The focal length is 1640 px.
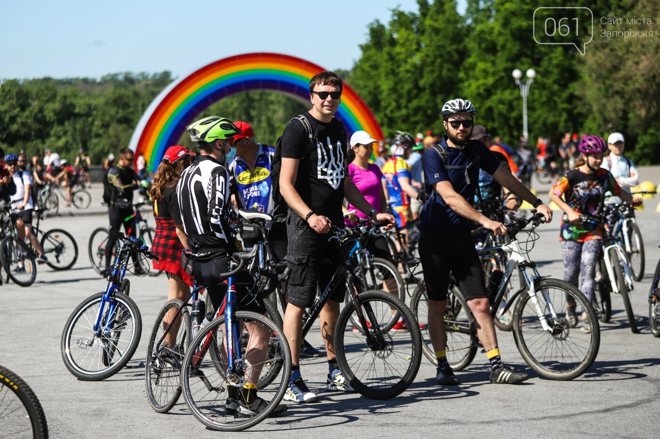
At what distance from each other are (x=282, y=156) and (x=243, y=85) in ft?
140

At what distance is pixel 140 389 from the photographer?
1233cm

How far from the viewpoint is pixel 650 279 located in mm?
21875

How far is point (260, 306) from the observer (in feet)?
35.4

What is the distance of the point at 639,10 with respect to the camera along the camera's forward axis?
70500 millimetres

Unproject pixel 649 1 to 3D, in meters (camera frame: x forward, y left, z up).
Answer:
(68.00, -13.27, 9.06)

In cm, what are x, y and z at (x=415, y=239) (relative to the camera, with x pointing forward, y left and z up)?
(2317, -120, -28)

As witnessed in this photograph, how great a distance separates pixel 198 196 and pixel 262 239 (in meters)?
3.06

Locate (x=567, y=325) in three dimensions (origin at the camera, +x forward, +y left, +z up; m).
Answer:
(12.08, -1.75, -0.78)

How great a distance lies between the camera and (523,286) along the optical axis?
518 inches

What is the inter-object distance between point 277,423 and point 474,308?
2.16 meters

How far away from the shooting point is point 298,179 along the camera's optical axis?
11.3 m

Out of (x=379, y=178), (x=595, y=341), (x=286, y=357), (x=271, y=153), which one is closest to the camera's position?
(x=286, y=357)

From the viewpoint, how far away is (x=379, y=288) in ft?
55.7

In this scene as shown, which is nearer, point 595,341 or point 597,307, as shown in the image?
point 595,341

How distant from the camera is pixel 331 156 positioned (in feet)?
37.0

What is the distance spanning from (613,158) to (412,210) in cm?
670

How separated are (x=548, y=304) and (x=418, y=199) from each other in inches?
54.3

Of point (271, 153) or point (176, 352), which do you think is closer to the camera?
point (176, 352)

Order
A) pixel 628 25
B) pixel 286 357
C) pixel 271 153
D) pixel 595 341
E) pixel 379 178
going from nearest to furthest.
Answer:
pixel 286 357 → pixel 595 341 → pixel 271 153 → pixel 379 178 → pixel 628 25

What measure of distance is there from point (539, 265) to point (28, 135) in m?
42.8

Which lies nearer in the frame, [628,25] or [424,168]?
[424,168]

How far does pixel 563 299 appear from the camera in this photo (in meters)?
12.3
